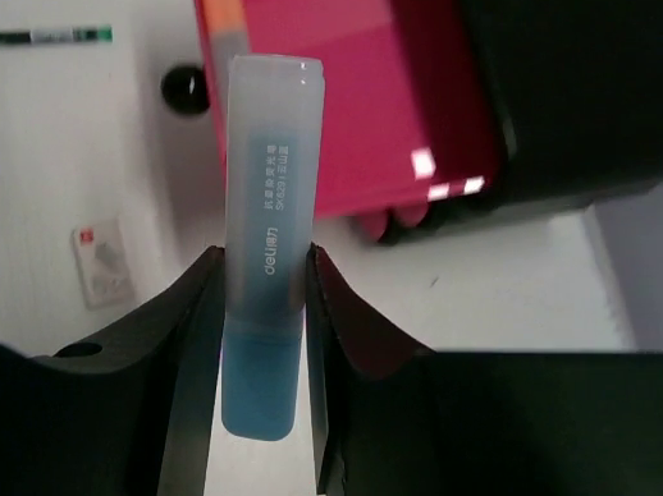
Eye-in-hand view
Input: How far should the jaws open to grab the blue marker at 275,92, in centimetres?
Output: 2.2 centimetres.
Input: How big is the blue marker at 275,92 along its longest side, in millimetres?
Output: 110 millimetres.
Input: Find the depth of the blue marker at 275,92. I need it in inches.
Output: 4.9 inches.
